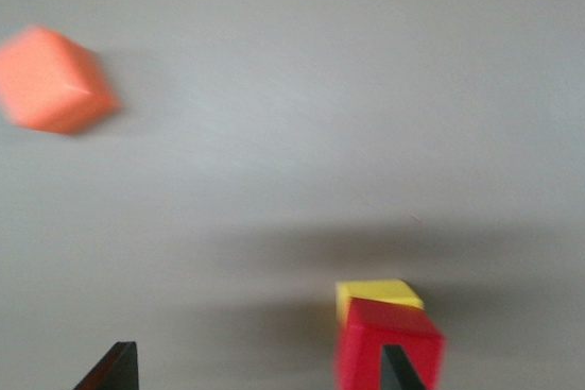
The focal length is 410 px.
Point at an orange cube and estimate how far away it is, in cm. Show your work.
Pixel: (47, 83)
Endpoints: (2, 109), (93, 56)
Size in pixels = √((93 − 2)² + (109 − 56)²) = 105 px
Real size ≈ 7.3 cm
Depth = focal length × real size / size in pixels = 410 × 7.3 / 105 = 28.5 cm
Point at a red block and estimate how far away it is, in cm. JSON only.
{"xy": [375, 324], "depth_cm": 22.7}
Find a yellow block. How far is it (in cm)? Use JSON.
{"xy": [384, 290], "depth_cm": 29.2}
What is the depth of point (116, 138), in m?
0.311
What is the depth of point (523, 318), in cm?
31.1
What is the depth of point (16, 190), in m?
0.317
